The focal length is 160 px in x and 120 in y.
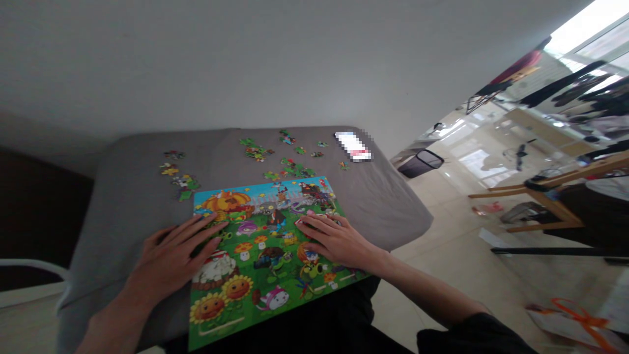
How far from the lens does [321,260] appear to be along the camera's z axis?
299 mm

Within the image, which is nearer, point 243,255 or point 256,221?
point 243,255

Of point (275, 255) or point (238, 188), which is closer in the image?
point (275, 255)

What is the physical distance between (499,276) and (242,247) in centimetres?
164.1

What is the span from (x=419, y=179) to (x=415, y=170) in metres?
0.18

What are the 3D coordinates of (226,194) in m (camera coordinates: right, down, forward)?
(-0.199, 0.047, 0.336)

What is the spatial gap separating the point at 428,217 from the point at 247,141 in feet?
1.84

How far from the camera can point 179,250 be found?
0.23 metres

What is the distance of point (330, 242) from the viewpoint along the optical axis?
0.926ft

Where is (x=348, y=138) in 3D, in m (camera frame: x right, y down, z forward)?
(0.100, -0.182, 0.542)

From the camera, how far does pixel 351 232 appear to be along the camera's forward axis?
30.6 centimetres

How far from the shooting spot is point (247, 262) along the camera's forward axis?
27.2cm

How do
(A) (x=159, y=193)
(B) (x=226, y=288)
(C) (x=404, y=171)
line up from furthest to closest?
(C) (x=404, y=171) → (A) (x=159, y=193) → (B) (x=226, y=288)

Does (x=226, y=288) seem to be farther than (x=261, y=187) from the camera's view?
No

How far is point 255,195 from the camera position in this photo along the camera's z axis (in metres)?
0.35

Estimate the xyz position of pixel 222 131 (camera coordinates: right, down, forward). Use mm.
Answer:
(-271, -172, 440)

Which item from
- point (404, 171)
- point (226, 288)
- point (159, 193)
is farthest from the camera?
point (404, 171)

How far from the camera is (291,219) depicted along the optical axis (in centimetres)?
33.8

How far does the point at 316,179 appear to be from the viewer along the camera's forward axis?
0.42 meters

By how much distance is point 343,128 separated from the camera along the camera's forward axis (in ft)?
1.82

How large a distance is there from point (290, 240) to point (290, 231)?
0.02 metres

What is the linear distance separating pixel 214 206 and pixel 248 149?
0.677 feet

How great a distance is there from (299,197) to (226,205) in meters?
0.15
